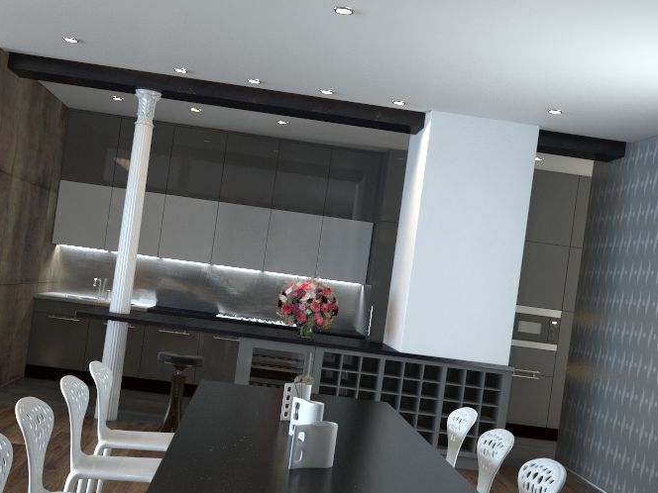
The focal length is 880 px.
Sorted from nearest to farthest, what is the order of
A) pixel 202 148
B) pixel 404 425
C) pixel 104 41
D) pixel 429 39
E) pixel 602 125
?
pixel 404 425
pixel 429 39
pixel 104 41
pixel 602 125
pixel 202 148

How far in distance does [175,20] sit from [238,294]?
198 inches

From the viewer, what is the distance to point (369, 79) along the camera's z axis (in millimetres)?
6665

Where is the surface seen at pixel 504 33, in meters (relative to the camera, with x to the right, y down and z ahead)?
(1.01, -1.22, 5.10)

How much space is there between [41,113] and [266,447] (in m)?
6.12

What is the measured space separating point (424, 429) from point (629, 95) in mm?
3193

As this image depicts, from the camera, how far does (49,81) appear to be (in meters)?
7.86

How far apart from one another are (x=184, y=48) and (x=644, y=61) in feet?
10.3

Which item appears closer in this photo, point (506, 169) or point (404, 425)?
point (404, 425)

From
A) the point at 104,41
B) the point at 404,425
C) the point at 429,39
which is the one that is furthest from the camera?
the point at 104,41

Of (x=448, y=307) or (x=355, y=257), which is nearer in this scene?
(x=448, y=307)

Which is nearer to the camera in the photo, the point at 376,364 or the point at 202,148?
the point at 376,364

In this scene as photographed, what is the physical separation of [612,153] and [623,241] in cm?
81

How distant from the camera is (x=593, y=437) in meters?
7.68

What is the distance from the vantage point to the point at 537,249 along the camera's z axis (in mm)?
9831

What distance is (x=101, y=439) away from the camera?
4.72 m

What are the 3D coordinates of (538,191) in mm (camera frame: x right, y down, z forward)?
(2332, -610, 9850)

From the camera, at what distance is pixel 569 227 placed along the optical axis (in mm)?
9867

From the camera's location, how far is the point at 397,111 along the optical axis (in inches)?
304

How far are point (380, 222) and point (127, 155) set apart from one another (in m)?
2.93

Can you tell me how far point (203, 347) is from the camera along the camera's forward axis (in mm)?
9481

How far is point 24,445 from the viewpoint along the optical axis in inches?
244

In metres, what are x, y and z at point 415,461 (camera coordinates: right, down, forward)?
(0.37, 0.93, 3.75)
